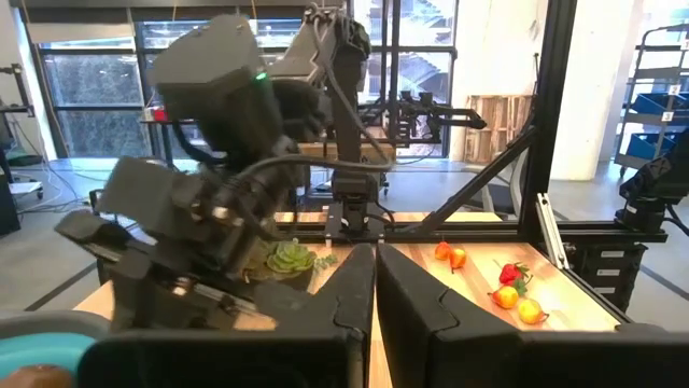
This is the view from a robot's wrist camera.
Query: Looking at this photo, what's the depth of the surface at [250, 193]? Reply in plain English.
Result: Seen from the camera, the surface at [250, 193] lies at a depth of 215 millimetres.
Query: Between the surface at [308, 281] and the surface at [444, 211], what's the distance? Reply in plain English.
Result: The distance separating the surface at [308, 281] and the surface at [444, 211] is roughly 334 millimetres.
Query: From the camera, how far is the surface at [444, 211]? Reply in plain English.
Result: From the viewpoint of this photo, the surface at [444, 211] is 712 millimetres away.
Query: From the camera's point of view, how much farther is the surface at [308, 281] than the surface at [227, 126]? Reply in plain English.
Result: From the camera, the surface at [308, 281] is more distant than the surface at [227, 126] by 312 millimetres.
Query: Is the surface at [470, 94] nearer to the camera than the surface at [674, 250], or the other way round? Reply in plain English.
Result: Comparing the surface at [674, 250] and the surface at [470, 94], the smaller distance from the camera belongs to the surface at [674, 250].
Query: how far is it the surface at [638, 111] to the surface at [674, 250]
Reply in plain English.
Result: The Euclidean distance from the surface at [638, 111] to the surface at [674, 250] measures 1688 millimetres.
